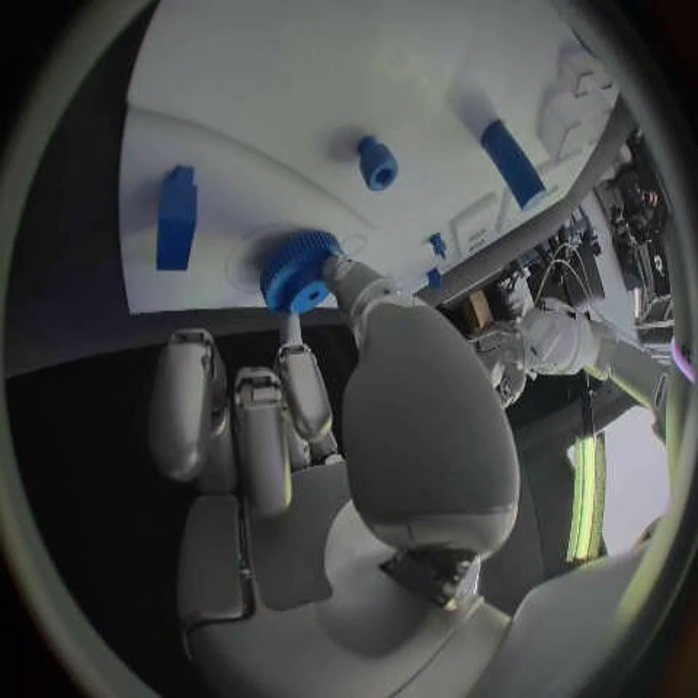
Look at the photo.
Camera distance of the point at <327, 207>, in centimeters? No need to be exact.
About 10 cm.
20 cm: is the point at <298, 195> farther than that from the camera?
no
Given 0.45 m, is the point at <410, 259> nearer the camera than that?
yes
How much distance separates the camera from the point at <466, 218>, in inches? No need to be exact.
It's about 6 in away.
